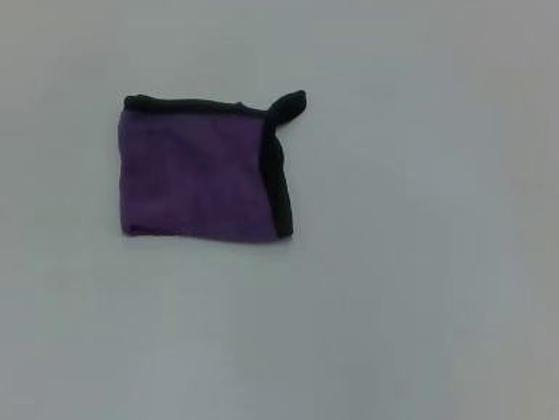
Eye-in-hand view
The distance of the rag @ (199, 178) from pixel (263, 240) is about 0.062 metres.
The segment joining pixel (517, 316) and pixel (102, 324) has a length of 0.257 metres.
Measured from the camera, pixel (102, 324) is 0.524 metres away.
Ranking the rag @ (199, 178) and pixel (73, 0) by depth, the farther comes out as pixel (73, 0).
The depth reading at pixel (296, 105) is 0.642 metres.
